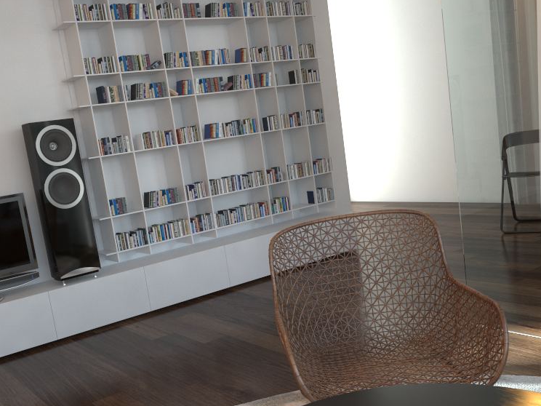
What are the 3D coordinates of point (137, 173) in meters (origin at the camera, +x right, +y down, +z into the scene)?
(-0.89, -0.20, 4.28)

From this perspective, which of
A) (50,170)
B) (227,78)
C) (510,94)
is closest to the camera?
(510,94)

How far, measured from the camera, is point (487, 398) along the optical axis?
1366 mm

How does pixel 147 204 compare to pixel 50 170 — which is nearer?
pixel 50 170

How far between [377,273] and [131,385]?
2.09 m

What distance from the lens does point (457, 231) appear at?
18.4 ft

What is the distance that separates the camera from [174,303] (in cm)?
431

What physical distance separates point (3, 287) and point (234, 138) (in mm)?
2070

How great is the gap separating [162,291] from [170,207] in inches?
27.9

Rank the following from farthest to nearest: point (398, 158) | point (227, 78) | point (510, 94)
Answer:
point (398, 158), point (227, 78), point (510, 94)

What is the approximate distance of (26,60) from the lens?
4.06 m

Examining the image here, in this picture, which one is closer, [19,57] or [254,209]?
[19,57]

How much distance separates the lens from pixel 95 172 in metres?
4.23

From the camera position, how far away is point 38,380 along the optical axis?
10.6ft

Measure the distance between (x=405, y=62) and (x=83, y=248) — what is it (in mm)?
4774

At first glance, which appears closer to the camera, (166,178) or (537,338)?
(537,338)

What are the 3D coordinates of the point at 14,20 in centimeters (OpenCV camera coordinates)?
(-160, -114, 402)

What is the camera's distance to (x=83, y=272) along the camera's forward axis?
3.95 meters

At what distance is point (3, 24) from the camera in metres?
3.99

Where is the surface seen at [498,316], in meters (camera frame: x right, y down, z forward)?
(0.73, 0.36, 2.06)

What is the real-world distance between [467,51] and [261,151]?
2.18 metres

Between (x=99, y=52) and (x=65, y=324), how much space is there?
1.83 metres

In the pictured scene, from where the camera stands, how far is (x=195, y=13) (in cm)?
457
